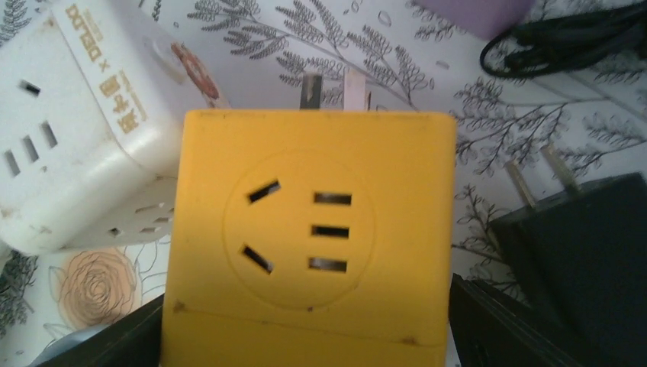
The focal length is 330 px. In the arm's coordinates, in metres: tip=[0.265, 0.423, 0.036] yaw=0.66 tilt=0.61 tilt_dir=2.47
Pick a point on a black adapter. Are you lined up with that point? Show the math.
Black adapter: pixel (580, 252)
Spot straight below the gripper: (331, 303)
Offset right in the picture ~ 0.065 m
Offset up in the picture ~ 0.014 m
Picture right, in the arm's axes = (cos(yaw), sin(yaw)) = (cos(0.66), sin(0.66)) = (0.790, 0.613)
Picture up, in the arm's axes = (-sin(yaw), cos(yaw)) = (-0.613, 0.790)
Move = offset right * picture right + offset up * picture up = 0.065 * (0.790, 0.613) + 0.014 * (-0.613, 0.790) = (0.043, 0.051) m
Goal = tip + move = (0.265, 0.423) + (0.043, 0.051) = (0.308, 0.474) m
Length of the move = sqrt(0.043**2 + 0.051**2) = 0.067 m
Lined up (within 0.02 m)? 0.067 >= 0.02, so no
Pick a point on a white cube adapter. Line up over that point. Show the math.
White cube adapter: pixel (69, 153)
Spot straight below the gripper: (331, 303)
Offset right in the picture ~ -0.058 m
Offset up in the picture ~ 0.040 m
Picture right, in the arm's axes = (cos(yaw), sin(yaw)) = (cos(0.66), sin(0.66)) = (0.790, 0.613)
Picture up, in the arm's axes = (-sin(yaw), cos(yaw)) = (-0.613, 0.790)
Move = offset right * picture right + offset up * picture up = -0.058 * (0.790, 0.613) + 0.040 * (-0.613, 0.790) = (-0.070, -0.004) m
Goal = tip + move = (0.265, 0.423) + (-0.070, -0.004) = (0.195, 0.419) m
Length of the move = sqrt((-0.070)**2 + (-0.004)**2) = 0.070 m
Lined up already (within 0.02 m)? 0.070 >= 0.02, so no
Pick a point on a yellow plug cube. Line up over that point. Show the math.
Yellow plug cube: pixel (309, 237)
Spot straight below the gripper: (331, 303)
Offset right in the picture ~ 0.002 m
Offset up in the picture ~ 0.019 m
Picture right, in the arm's axes = (cos(yaw), sin(yaw)) = (cos(0.66), sin(0.66)) = (0.790, 0.613)
Picture up, in the arm's axes = (-sin(yaw), cos(yaw)) = (-0.613, 0.790)
Move = offset right * picture right + offset up * picture up = 0.002 * (0.790, 0.613) + 0.019 * (-0.613, 0.790) = (-0.010, 0.016) m
Goal = tip + move = (0.265, 0.423) + (-0.010, 0.016) = (0.255, 0.439) m
Length of the move = sqrt((-0.010)**2 + 0.016**2) = 0.019 m
Lined up already (within 0.02 m)? 0.019 < 0.02, so yes
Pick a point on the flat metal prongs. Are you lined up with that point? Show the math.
Flat metal prongs: pixel (354, 92)
Spot straight below the gripper: (331, 303)
Offset right in the picture ~ 0.006 m
Offset up in the picture ~ 0.070 m
Picture right, in the arm's axes = (cos(yaw), sin(yaw)) = (cos(0.66), sin(0.66)) = (0.790, 0.613)
Picture up, in the arm's axes = (-sin(yaw), cos(yaw)) = (-0.613, 0.790)
Move = offset right * picture right + offset up * picture up = 0.006 * (0.790, 0.613) + 0.070 * (-0.613, 0.790) = (-0.038, 0.059) m
Goal = tip + move = (0.265, 0.423) + (-0.038, 0.059) = (0.227, 0.482) m
Length of the move = sqrt((-0.038)**2 + 0.059**2) = 0.070 m
Lined up (within 0.02 m)? 0.070 >= 0.02, so no
